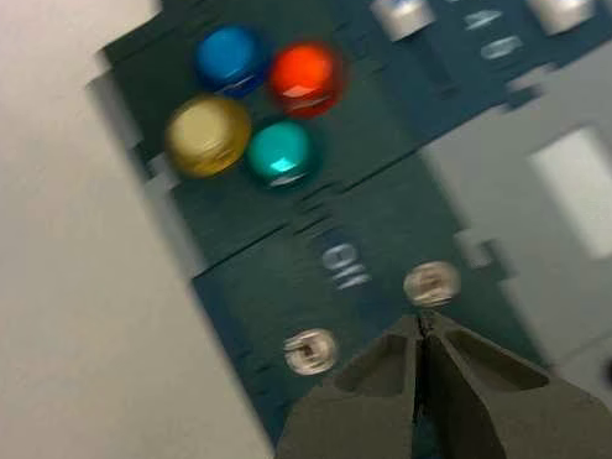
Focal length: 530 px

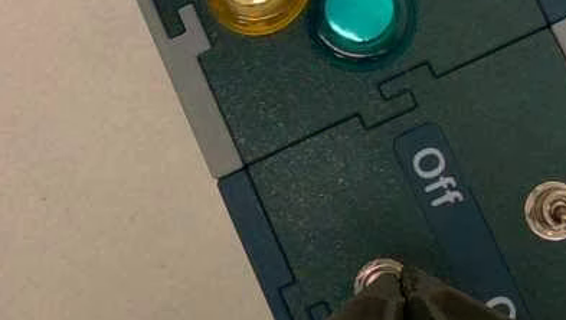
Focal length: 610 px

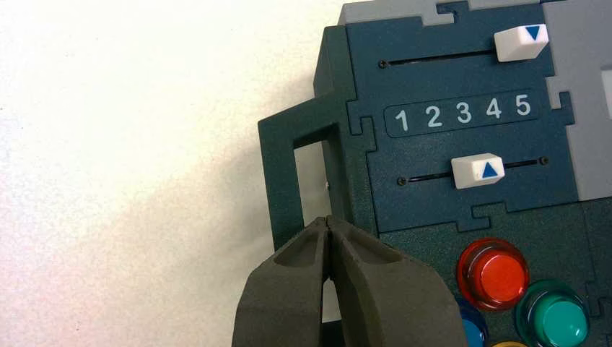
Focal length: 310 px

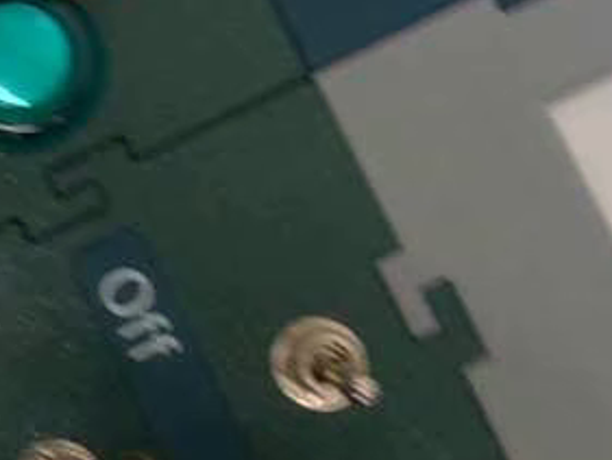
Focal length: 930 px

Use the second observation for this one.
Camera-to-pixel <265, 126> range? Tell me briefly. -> Its depth is about 0.187 m.
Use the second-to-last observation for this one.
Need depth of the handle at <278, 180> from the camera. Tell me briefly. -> It's about 0.140 m away.
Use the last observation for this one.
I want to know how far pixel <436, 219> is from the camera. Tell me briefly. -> Close to 0.188 m.
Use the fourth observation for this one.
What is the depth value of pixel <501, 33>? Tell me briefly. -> Estimated at 0.196 m.
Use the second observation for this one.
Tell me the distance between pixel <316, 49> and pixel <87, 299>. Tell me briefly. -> Straight line: 0.102 m.
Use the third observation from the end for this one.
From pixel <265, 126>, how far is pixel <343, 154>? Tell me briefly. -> approx 0.025 m
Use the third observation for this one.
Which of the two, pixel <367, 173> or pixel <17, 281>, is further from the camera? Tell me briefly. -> Pixel <17, 281> is the more distant one.
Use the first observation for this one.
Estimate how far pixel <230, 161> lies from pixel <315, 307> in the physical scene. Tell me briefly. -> My estimate is 0.069 m.
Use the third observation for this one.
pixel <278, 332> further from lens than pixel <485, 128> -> no
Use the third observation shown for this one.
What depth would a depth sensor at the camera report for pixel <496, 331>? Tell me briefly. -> 0.139 m from the camera.
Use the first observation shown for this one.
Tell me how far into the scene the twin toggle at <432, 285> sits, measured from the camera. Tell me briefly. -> About 0.200 m from the camera.
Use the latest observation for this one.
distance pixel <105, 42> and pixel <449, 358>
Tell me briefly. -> They're about 0.089 m apart.
